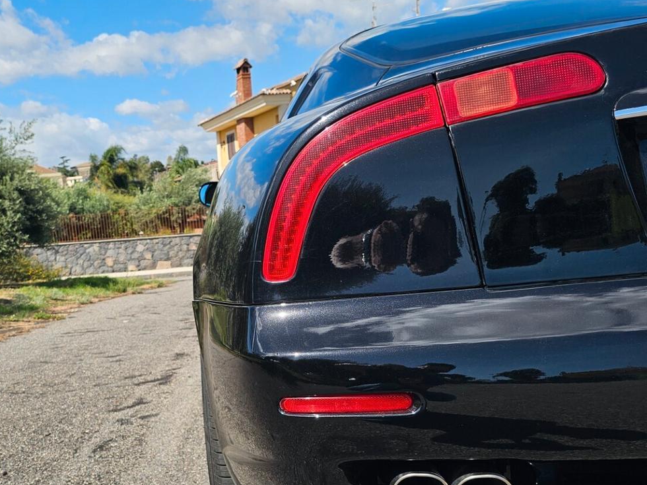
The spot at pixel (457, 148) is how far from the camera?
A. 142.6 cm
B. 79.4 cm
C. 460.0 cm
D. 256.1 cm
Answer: A
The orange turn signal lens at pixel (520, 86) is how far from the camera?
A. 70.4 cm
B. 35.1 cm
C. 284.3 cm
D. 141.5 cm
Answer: D
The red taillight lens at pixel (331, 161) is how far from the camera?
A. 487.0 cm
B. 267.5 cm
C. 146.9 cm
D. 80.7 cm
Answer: C
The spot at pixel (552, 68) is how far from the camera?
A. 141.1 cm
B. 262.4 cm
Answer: A
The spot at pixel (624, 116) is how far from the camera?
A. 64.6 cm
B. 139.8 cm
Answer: B
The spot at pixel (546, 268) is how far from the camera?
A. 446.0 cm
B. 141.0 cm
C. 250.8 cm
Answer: B
